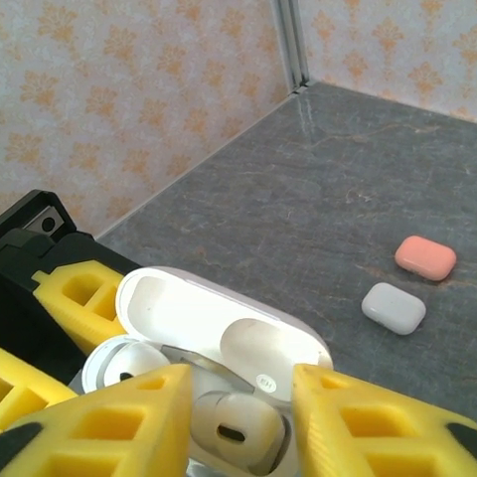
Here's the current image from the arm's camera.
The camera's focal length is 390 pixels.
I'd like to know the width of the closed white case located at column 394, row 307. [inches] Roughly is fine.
Approximately 2 inches.
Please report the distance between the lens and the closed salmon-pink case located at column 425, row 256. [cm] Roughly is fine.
It's about 43 centimeters away.
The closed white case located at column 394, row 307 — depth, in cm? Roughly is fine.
40 centimeters or so.
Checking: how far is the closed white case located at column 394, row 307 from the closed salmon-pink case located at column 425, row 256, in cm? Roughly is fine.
About 8 centimeters.
